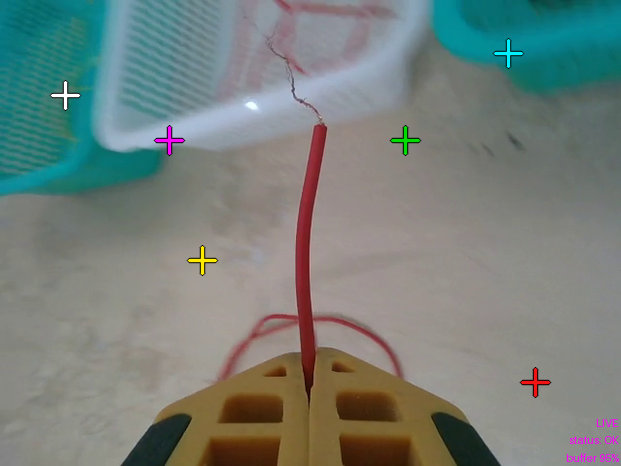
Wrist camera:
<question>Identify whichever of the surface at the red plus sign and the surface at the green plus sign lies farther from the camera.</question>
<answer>the surface at the green plus sign</answer>
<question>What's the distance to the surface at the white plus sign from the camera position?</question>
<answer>0.533 m</answer>
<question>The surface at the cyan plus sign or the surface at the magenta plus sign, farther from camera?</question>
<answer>the surface at the magenta plus sign</answer>
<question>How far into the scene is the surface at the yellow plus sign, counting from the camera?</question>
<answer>0.367 m</answer>
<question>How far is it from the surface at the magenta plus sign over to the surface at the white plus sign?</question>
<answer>0.383 m</answer>
